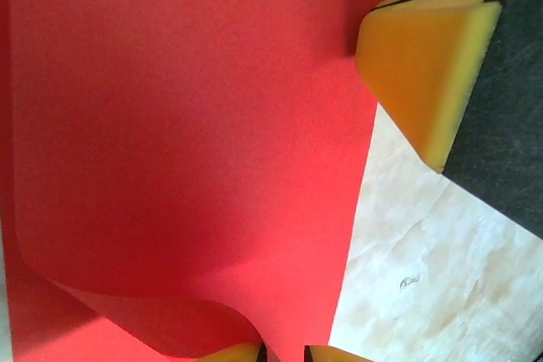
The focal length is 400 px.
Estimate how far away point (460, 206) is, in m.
0.183
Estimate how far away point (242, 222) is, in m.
0.112
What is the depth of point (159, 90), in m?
0.086
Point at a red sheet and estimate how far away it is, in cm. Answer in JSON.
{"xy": [182, 117], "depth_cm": 9.1}
